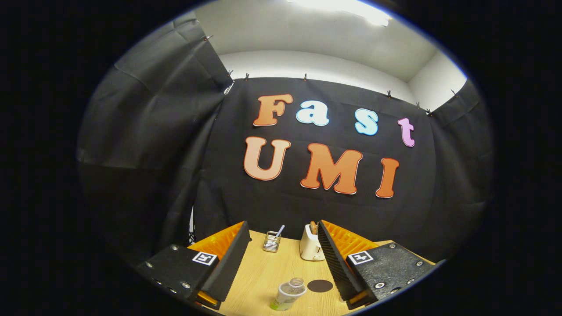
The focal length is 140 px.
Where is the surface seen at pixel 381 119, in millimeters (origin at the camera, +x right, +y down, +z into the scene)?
(698, -365, 823)

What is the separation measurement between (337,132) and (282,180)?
47.3cm

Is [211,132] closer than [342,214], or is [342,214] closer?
[342,214]

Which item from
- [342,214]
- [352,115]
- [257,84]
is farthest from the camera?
[257,84]

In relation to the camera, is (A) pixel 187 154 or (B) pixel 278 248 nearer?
(B) pixel 278 248

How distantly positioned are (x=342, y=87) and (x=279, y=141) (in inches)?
28.75

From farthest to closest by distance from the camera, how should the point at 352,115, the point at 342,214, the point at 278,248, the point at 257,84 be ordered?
the point at 257,84 → the point at 352,115 → the point at 342,214 → the point at 278,248

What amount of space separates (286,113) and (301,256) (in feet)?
3.10

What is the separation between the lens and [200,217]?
0.82 m

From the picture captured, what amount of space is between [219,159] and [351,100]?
1066mm

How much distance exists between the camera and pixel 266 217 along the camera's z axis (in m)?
0.80

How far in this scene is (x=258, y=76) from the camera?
112.5cm

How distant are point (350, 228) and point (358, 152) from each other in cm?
52.7

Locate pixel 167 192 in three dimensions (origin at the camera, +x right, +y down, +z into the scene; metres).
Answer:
(-0.695, 0.199, 0.625)

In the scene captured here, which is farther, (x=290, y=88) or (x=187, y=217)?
(x=290, y=88)

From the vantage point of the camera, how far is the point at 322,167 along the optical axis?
786 mm

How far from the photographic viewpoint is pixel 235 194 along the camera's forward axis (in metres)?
0.85

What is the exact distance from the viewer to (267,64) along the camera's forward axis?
115.3cm

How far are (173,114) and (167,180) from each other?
430 mm

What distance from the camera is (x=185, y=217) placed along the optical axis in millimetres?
745

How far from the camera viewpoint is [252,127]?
92.6 centimetres

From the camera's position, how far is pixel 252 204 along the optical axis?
2.710ft

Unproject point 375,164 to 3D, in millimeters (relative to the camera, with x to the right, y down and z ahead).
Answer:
(553, 8, 757)
